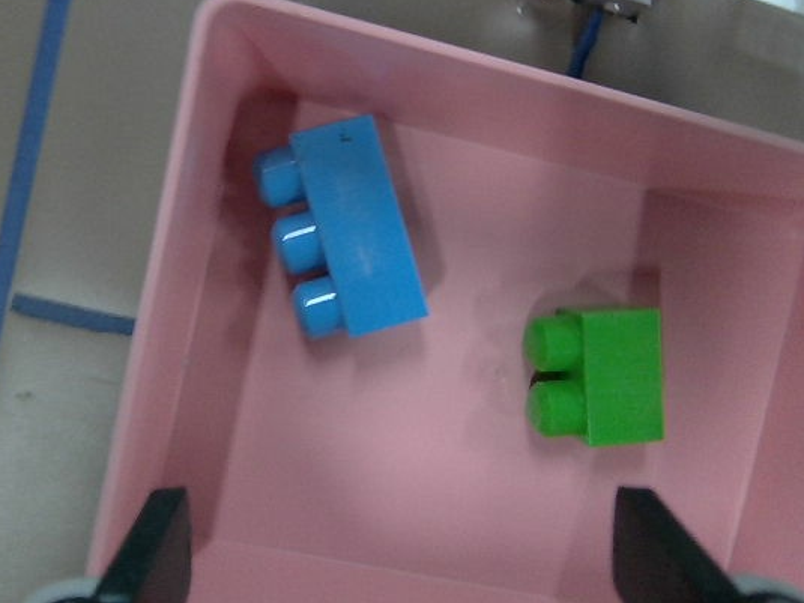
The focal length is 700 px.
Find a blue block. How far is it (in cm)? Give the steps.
Pixel: (350, 233)
Edges: (309, 131), (368, 331)
Size in pixels = sqrt((368 - 309)^2 + (331 - 131)^2) = 209 px
Actual size: about 9.5 cm
Distance = focal length * actual size / size in pixels = 700 * 9.5 / 209 = 31.8 cm
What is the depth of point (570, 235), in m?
0.372
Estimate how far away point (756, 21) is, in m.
0.380
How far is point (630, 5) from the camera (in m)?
0.349
